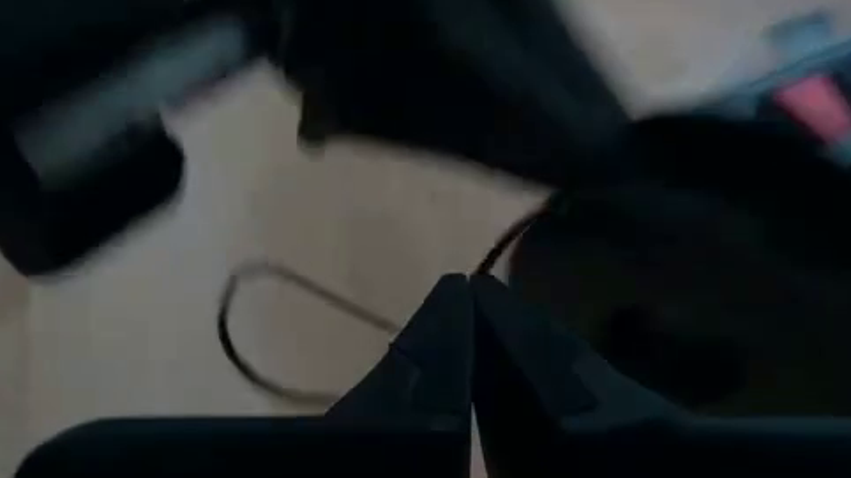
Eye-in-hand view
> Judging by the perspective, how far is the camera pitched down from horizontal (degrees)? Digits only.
63
